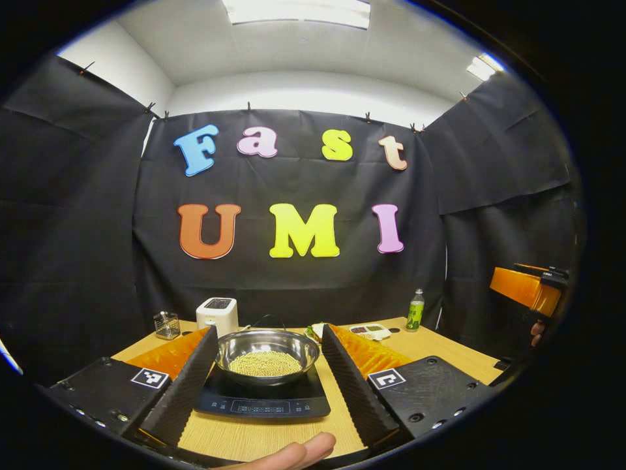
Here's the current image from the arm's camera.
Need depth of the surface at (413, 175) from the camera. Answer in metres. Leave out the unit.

1.046

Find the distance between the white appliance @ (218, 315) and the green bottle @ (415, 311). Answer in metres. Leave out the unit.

0.710

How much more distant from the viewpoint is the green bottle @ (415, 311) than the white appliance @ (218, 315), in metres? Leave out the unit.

0.131

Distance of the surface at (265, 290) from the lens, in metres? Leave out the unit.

0.894

